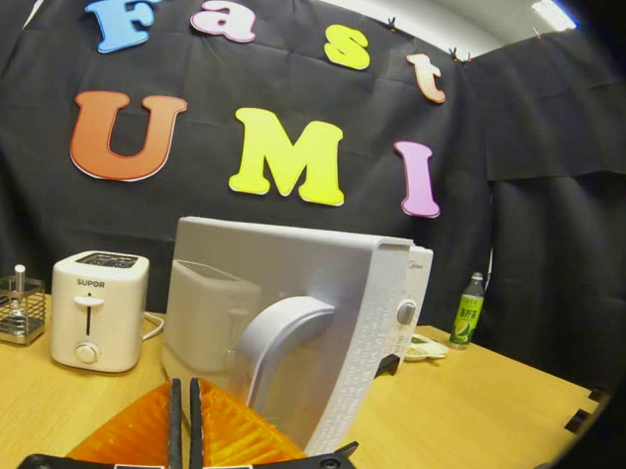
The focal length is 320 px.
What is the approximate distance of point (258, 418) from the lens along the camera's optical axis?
0.105m

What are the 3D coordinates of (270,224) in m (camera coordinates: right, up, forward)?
(-0.113, 0.032, 0.854)

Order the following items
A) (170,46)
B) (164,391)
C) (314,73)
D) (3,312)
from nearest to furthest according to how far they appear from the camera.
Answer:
(164,391)
(3,312)
(170,46)
(314,73)

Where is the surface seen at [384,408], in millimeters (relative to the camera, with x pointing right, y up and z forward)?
(133, -280, 403)

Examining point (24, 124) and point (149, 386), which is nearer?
point (149, 386)

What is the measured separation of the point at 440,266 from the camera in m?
1.092

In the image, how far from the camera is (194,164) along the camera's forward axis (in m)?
0.766

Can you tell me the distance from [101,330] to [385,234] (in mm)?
852

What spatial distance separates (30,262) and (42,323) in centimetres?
37.5

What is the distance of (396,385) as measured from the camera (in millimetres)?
487

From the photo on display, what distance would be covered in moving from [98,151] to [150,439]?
0.815m

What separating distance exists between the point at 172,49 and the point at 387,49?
833 millimetres

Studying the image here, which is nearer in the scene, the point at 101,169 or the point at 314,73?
the point at 101,169

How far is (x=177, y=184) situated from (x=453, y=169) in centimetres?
99.3

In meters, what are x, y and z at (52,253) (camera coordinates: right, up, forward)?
(-0.632, -0.052, 0.587)

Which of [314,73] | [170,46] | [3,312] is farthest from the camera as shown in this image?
[314,73]

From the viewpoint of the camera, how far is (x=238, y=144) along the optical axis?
32.25 inches

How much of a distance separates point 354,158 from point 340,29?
2.023 feet

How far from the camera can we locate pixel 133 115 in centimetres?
68.8

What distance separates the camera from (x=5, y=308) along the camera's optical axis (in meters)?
0.275

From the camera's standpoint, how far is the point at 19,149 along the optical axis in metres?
0.531

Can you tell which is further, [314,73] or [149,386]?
[314,73]

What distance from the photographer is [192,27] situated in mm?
763
